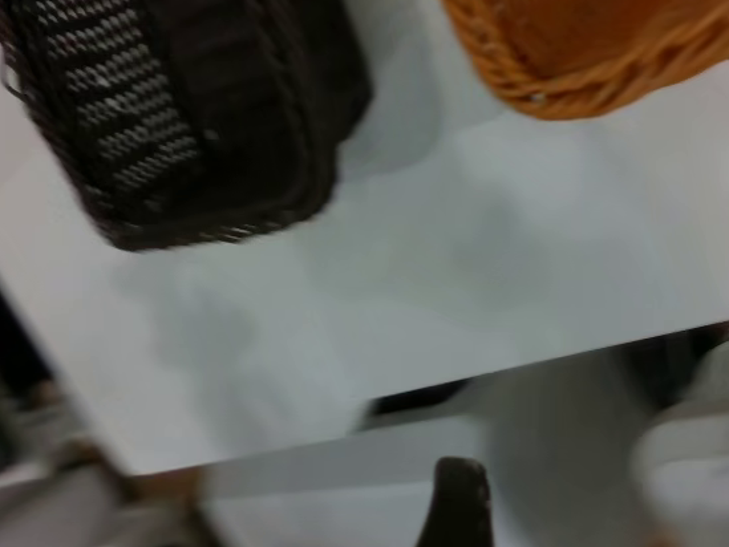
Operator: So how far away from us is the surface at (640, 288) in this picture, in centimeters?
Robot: ~39.1 cm
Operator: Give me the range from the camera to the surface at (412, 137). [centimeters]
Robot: ~45.0 cm
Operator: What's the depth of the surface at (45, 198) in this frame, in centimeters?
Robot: ~77.9 cm
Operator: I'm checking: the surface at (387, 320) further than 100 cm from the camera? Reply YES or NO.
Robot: NO
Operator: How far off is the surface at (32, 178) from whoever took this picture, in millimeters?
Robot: ~778 mm
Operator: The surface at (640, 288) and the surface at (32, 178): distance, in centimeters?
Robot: ~59.9 cm
